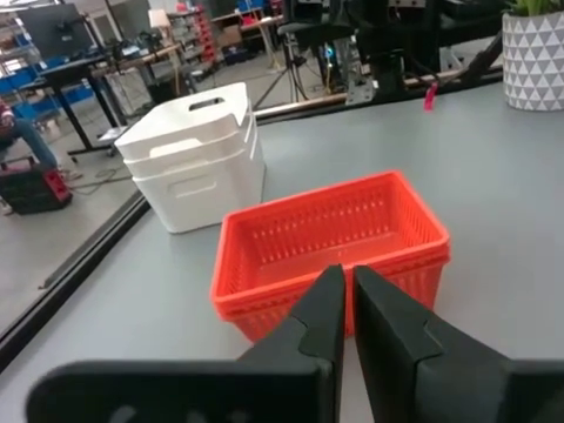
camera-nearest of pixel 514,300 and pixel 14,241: pixel 514,300
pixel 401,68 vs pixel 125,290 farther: pixel 401,68
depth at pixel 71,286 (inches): 15.2
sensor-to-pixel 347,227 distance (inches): 13.2
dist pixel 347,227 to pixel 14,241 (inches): 110.5
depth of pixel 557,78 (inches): 16.9
